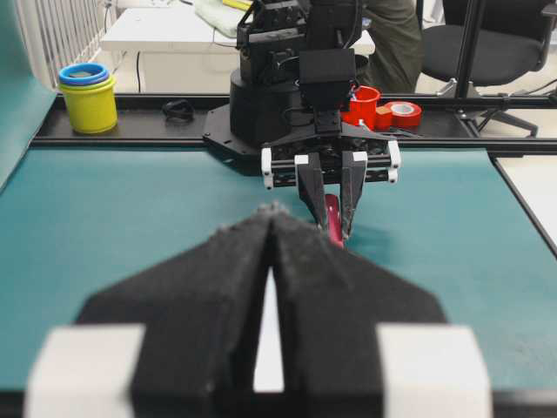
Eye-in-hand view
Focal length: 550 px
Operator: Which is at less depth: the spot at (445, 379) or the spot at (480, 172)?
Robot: the spot at (445, 379)
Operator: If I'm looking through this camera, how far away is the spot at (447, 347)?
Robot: 61 mm
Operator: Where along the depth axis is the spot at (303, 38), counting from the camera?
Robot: 604 mm
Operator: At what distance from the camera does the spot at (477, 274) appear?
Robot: 558 mm
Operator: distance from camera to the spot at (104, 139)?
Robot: 785 mm
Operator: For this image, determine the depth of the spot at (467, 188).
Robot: 696 mm
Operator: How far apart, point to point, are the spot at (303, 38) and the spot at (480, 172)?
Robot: 305 mm
